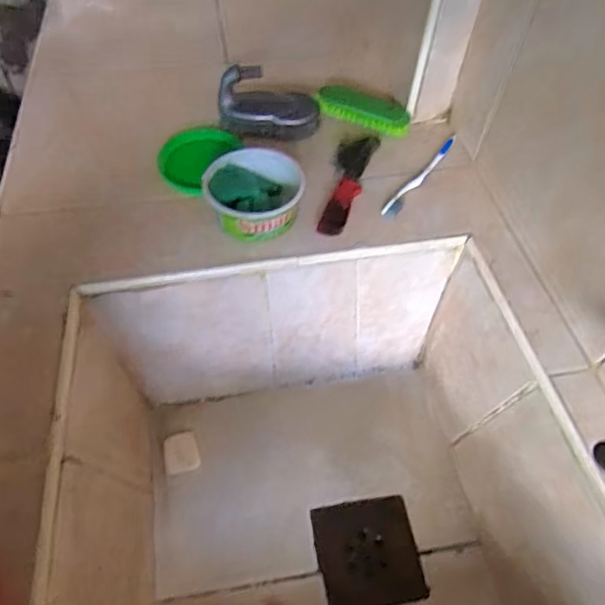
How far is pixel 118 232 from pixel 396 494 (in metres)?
0.448

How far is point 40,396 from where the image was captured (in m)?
0.459

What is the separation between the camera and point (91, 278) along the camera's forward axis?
1.767 ft

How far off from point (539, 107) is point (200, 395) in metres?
0.512

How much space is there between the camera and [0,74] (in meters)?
1.116

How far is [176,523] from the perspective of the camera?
0.559m

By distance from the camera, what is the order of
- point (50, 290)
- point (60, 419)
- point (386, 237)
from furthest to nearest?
point (386, 237), point (50, 290), point (60, 419)

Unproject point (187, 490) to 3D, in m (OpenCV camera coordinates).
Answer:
(-0.133, 0.217, 0.579)

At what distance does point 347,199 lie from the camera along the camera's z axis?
0.609 meters

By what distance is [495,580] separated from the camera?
1.770ft

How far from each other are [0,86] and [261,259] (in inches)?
39.09

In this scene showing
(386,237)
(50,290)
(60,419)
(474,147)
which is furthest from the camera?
(474,147)

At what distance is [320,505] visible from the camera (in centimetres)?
57.8

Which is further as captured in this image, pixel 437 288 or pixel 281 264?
pixel 437 288

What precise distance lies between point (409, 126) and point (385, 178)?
0.106 metres

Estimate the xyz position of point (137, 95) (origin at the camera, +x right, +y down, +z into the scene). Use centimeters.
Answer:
(-26.9, -33.8, 79.9)

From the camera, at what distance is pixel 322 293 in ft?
1.935

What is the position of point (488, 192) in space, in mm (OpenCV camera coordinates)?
(231, -137, 625)

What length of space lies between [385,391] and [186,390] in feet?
0.831

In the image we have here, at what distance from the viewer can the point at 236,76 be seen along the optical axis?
642 millimetres

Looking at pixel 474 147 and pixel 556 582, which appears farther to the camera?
pixel 474 147

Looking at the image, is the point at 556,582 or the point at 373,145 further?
the point at 373,145

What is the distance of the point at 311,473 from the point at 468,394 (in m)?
0.205
